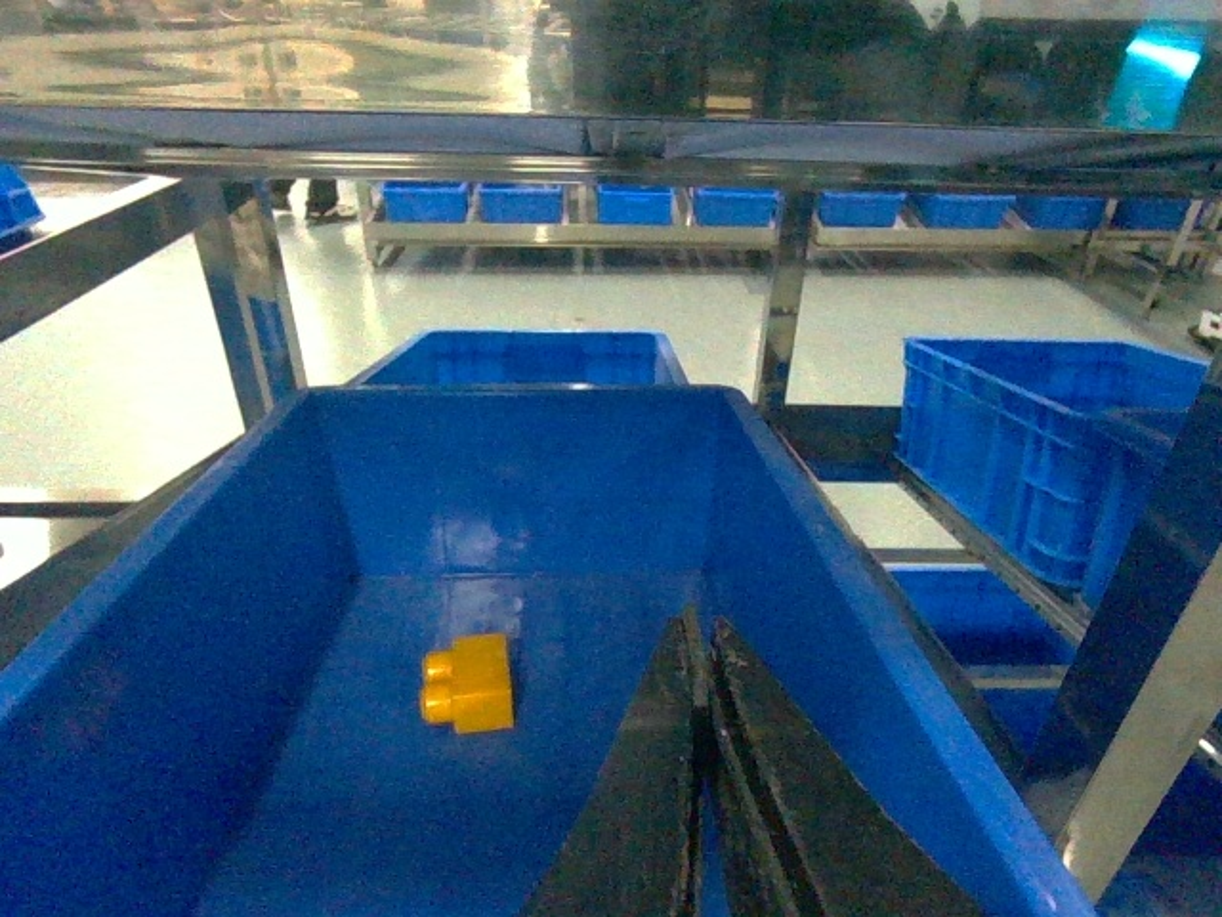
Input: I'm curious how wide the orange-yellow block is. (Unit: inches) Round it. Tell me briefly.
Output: Best guess: 2 inches.
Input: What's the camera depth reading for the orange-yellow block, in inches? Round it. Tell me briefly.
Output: Depth: 19 inches.
